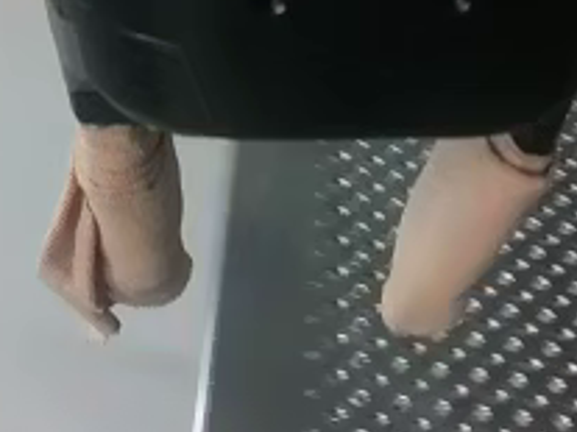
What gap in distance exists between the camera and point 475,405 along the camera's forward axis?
41.5cm

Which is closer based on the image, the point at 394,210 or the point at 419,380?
the point at 419,380

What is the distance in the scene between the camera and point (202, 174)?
0.474m

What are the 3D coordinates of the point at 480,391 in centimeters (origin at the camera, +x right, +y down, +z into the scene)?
(9.4, 8.6, 41.9)

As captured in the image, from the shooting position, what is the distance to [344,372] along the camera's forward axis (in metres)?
0.414

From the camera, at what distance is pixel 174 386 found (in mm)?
395

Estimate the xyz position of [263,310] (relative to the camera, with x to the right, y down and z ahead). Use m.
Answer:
(-0.013, 0.048, 0.427)

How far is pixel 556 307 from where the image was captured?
0.458 metres

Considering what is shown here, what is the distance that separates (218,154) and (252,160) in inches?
0.77

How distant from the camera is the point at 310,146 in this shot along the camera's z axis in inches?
19.47

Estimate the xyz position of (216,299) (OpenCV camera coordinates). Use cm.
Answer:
(-3.7, 4.2, 42.6)

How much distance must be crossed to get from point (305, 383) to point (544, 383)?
12.1 centimetres

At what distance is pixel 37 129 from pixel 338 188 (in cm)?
17.4

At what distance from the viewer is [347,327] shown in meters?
0.428

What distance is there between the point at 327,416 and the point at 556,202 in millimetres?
203

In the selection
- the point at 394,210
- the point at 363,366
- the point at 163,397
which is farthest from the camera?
the point at 394,210

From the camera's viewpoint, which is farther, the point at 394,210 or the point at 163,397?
the point at 394,210

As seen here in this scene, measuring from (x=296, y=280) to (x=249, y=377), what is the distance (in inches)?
2.41

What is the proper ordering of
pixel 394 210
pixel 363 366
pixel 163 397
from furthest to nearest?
1. pixel 394 210
2. pixel 363 366
3. pixel 163 397

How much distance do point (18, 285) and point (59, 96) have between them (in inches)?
5.25

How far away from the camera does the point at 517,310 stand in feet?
1.487

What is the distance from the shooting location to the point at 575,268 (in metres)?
0.478
